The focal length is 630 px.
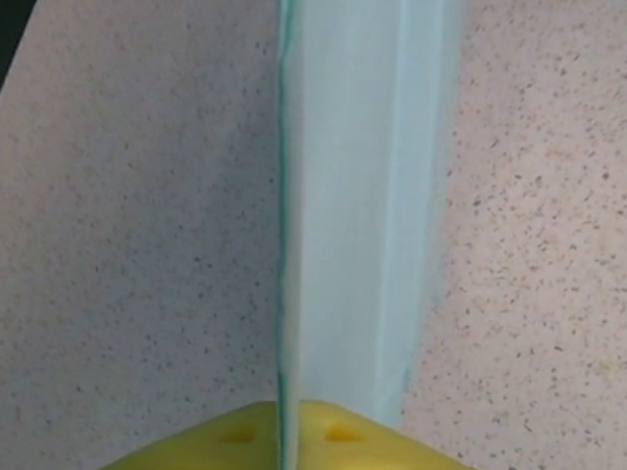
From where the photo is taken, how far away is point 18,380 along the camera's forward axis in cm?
49.5

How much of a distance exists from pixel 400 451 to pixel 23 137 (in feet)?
1.814

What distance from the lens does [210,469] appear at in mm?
71

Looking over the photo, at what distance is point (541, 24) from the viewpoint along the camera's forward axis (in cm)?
40.2

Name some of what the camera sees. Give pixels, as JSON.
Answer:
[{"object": "pinched paper panel", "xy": [353, 143]}]

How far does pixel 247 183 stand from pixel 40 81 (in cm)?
24.3

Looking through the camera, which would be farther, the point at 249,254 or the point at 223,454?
the point at 249,254

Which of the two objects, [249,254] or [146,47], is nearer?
[249,254]

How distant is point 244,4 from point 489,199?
0.813 feet

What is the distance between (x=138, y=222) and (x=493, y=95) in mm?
276

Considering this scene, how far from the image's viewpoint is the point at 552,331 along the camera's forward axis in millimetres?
368

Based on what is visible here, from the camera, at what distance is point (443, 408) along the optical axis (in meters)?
0.381

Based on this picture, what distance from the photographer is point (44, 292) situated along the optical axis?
0.502 metres

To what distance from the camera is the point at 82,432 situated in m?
0.465

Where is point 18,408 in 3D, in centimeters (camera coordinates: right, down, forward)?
(-23.6, 13.8, 49.0)

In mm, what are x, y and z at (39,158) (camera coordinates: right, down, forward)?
(-240, -67, 531)

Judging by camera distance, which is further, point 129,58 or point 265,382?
point 129,58

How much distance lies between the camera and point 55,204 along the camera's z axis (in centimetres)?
51.5
